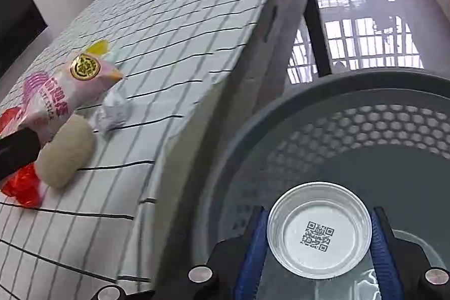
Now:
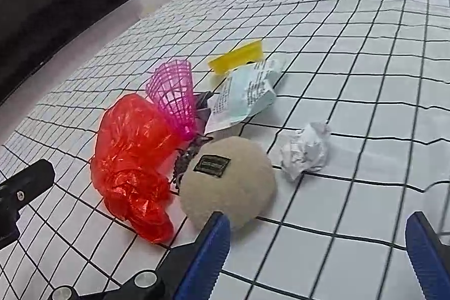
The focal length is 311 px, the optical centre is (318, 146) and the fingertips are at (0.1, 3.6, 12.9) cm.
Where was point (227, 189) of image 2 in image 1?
[54, 151]
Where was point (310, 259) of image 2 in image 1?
[106, 187]
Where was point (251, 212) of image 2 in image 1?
[74, 166]
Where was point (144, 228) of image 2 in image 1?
[19, 198]
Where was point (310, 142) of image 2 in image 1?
[110, 103]
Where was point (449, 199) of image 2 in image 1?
[191, 113]
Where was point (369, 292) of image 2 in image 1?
[134, 200]
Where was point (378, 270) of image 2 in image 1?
[142, 182]
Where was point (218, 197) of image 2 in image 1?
[46, 161]
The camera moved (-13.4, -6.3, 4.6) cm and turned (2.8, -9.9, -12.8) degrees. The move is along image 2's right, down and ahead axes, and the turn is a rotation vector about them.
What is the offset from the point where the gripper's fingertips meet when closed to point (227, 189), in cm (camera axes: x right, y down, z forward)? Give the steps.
Match in image 1: (54, 151)
Lens distortion: too large to triangulate
Depth by eye ≈ 19.4 cm
Right of the camera ≈ -5.9 cm
Down from the camera ≈ 2.8 cm
From the fingertips = (right, down, depth) - fingertips = (-5.9, 2.8, 19.4) - (0.1, 3.6, 12.9) = (-6.0, -0.8, 6.5) cm
Between the fingers? no
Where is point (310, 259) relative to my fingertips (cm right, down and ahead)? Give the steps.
Match in image 1: (106, 187)
Lens distortion: too large to triangulate
Depth by eye ≈ 18.8 cm
Right of the camera ≈ -0.5 cm
Down from the camera ≈ 7.2 cm
From the fingertips = (right, down, depth) - fingertips = (-0.5, 7.2, 18.8) - (0.1, 3.6, 12.9) = (-0.6, 3.6, 5.9) cm
Between the fingers? no
